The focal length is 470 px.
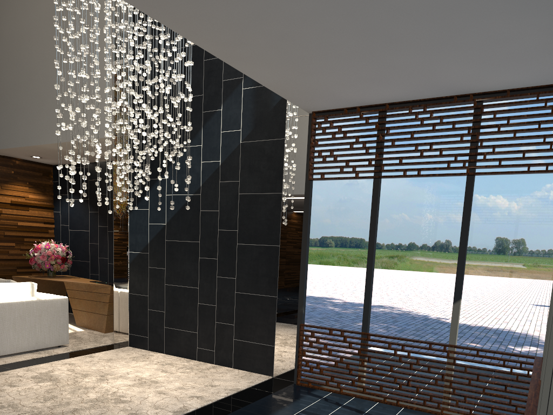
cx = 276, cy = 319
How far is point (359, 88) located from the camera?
3878mm

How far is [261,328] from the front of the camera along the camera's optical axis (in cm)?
530

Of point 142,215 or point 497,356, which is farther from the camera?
point 142,215

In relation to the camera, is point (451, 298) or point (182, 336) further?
point (182, 336)

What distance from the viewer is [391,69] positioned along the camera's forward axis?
3.45m

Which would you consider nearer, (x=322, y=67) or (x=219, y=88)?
(x=322, y=67)

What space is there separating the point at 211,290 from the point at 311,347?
150 centimetres

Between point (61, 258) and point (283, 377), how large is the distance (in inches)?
198

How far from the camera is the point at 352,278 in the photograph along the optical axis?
184 inches

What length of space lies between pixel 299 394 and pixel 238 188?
239 cm

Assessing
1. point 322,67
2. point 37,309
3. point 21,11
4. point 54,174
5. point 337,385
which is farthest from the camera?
point 54,174

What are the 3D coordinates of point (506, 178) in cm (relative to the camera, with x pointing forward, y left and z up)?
(389, -193, 118)

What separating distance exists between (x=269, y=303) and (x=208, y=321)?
908mm

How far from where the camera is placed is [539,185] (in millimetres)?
3783

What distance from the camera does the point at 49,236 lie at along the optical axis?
8.97 m

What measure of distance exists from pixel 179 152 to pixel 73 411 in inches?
113

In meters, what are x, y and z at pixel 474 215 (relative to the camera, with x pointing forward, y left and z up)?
(4.05, -1.72, 0.90)

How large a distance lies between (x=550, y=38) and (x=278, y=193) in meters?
2.74

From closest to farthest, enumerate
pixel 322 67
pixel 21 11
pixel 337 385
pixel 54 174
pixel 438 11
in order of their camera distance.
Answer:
pixel 438 11 < pixel 322 67 < pixel 337 385 < pixel 21 11 < pixel 54 174

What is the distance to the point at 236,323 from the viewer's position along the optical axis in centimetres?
548

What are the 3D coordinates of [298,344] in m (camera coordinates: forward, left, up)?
(4.95, -0.24, -0.27)

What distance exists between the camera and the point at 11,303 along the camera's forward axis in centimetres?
552

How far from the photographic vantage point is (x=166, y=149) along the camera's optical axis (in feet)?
18.8
